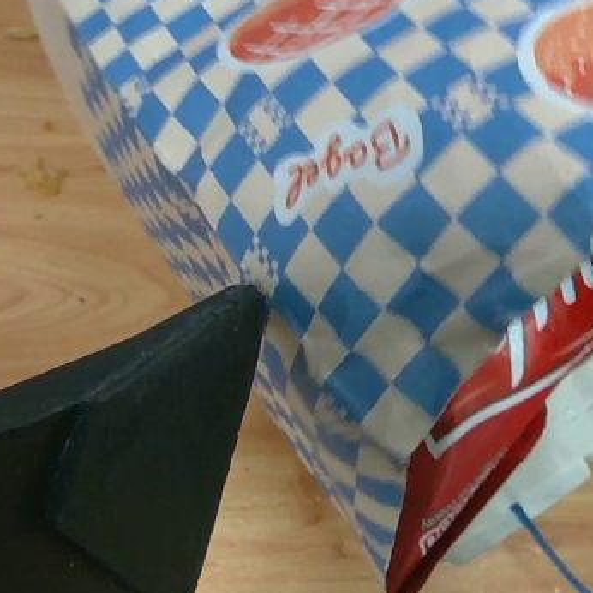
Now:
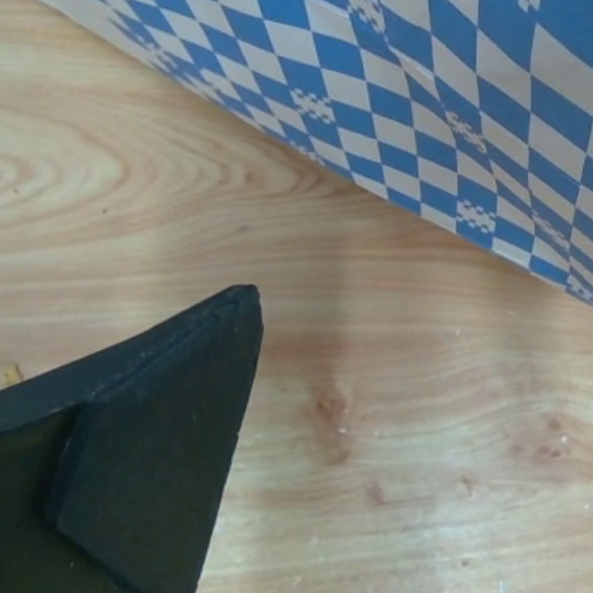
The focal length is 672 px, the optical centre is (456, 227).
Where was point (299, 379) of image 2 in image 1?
[286, 459]
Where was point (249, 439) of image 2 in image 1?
[248, 501]
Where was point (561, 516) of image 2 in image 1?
[487, 577]
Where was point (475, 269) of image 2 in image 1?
hidden
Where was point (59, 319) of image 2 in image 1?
hidden
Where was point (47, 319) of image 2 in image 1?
hidden
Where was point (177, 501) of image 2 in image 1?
on the gripper
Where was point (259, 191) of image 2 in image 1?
hidden
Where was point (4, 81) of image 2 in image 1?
[93, 233]
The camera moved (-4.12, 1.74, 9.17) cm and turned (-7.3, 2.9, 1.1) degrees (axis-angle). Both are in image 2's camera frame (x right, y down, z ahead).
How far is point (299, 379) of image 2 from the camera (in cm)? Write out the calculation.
Match in image 1: (286, 459)
Lens distortion: small
Corrected for the turn = (286, 459) rotated by (7.3, -2.9, -1.1) degrees = (260, 373)
Parallax in x = 260 - 299 = -39 px
Pixels from centre = 260 - 456 = -196 px
Depth = (focal length × move right - pixels from centre × move ahead) / parallax = (672 × (-4.12) - (-196) × 9.17) / (-39) = (-2768.64 - (-1797.32)) / (-39) = -971.32 / (-39) = 24.9 cm
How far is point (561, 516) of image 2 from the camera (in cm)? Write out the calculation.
Match in image 1: (487, 577)
Lens distortion: small
Corrected for the turn = (487, 577) rotated by (7.3, -2.9, -1.1) degrees = (458, 474)
Parallax in x = 458 - 561 = -103 px
Pixels from centre = 458 - 456 = 2 px
Depth = (focal length × move right - pixels from centre × move ahead) / parallax = (672 × (-4.12) - 2 × 9.17) / (-103) = (-2768.64 - 18.34) / (-103) = -2786.98 / (-103) = 27.1 cm
